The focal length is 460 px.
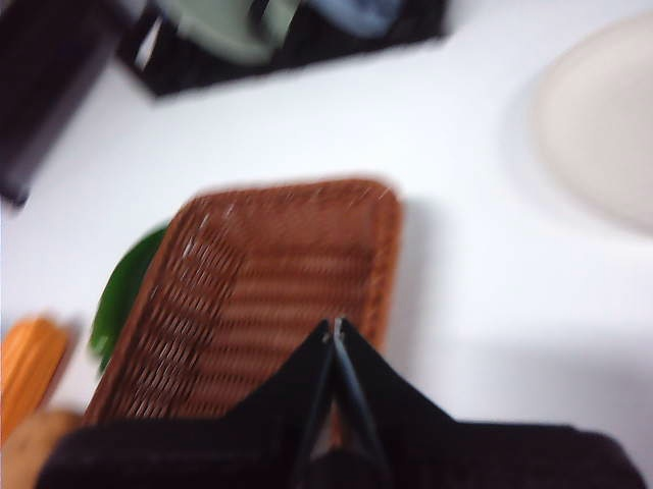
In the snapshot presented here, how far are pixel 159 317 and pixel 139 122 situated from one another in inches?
15.22

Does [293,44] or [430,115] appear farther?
[293,44]

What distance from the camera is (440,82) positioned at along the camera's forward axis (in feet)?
1.426

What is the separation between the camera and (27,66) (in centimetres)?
64.5

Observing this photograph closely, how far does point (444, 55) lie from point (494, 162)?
15.1cm

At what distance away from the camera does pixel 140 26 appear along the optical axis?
59.0 centimetres

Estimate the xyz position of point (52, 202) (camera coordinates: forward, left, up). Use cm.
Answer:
(59.9, 36.5, 5.3)

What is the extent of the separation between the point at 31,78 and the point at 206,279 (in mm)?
510

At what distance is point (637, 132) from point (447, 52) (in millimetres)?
197

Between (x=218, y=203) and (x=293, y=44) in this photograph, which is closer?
(x=218, y=203)

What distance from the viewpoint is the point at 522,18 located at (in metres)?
0.437

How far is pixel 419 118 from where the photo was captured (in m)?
0.419

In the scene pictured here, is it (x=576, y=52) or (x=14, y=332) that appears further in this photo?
(x=14, y=332)

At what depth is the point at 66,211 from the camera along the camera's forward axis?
0.573 metres

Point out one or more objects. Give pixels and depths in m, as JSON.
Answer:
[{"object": "cucumber", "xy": [123, 295], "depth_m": 0.373}, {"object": "basket", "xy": [277, 276], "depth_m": 0.373}]

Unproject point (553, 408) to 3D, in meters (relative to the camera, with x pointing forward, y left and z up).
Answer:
(0.262, -0.124, -0.094)

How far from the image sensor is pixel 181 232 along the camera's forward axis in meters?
0.350

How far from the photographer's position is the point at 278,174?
1.491ft
